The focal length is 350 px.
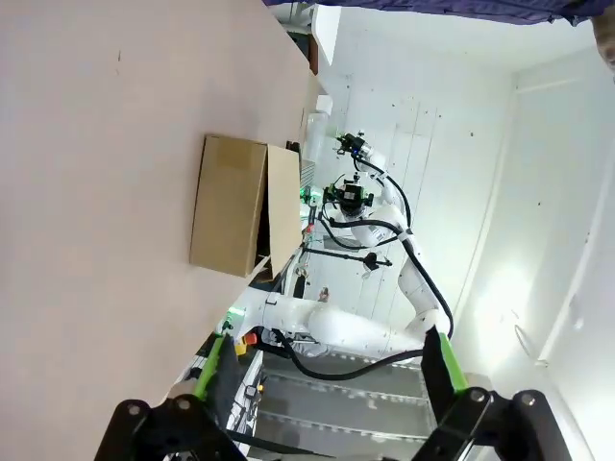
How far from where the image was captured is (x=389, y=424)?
3.137 metres

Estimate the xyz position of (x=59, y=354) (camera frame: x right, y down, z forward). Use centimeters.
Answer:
(-20.7, 9.9, 22.5)

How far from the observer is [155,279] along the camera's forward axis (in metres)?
0.380

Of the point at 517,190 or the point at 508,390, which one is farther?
the point at 517,190

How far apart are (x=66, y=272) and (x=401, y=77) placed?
3399 millimetres

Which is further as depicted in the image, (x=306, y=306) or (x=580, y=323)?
(x=580, y=323)

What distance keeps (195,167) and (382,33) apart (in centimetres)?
323.8

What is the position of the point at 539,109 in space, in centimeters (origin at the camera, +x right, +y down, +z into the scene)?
(197.1, -108.1, 236.1)

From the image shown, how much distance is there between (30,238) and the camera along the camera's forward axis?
0.185m

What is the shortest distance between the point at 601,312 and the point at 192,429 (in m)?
2.230

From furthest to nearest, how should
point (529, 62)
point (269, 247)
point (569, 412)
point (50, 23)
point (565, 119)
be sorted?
point (529, 62)
point (565, 119)
point (569, 412)
point (269, 247)
point (50, 23)

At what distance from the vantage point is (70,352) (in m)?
0.240

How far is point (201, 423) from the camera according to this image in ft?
0.293

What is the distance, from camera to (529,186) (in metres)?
2.526

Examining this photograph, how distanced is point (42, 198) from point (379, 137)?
332.4 centimetres

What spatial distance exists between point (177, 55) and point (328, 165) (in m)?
3.158

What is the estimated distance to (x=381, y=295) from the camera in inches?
147.09

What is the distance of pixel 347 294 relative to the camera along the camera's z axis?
12.420 ft

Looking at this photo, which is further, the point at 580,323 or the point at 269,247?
the point at 580,323

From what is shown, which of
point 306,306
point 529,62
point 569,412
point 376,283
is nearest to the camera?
point 306,306

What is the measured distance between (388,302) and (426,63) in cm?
253.8

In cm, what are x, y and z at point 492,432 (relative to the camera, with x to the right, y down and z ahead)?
(5.7, 6.1, 8.5)

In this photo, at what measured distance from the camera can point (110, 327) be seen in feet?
0.978
